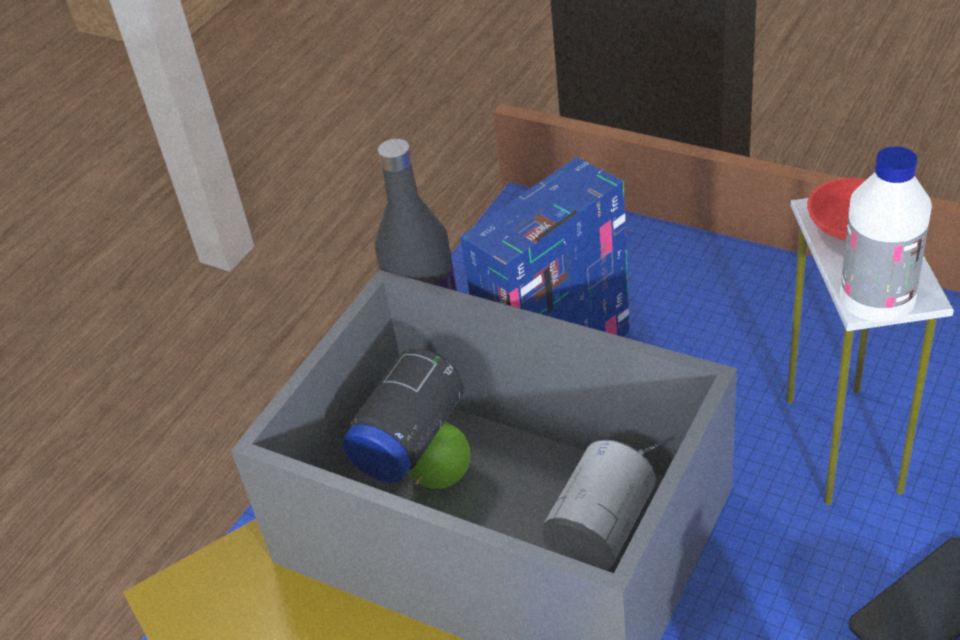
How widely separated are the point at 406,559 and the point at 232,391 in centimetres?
158.3

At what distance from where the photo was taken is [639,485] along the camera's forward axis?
1.21m

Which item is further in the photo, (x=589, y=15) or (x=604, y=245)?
(x=589, y=15)

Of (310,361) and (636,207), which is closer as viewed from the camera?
(310,361)

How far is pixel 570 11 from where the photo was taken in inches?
88.54

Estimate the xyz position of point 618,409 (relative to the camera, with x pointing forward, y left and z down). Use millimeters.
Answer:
(1246, -135, 87)

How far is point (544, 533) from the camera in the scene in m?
1.19

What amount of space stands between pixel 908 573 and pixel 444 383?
1.518 feet

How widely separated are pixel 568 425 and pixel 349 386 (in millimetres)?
226

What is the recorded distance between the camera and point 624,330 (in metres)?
1.43

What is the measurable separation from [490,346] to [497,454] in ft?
0.41

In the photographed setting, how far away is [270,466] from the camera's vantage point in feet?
3.70

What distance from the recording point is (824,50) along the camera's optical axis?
3.31 meters

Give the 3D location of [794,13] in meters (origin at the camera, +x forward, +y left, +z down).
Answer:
(3.454, -0.852, -0.830)

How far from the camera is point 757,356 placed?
4.564 feet

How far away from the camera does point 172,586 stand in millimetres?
1253

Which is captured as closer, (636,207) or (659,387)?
(659,387)
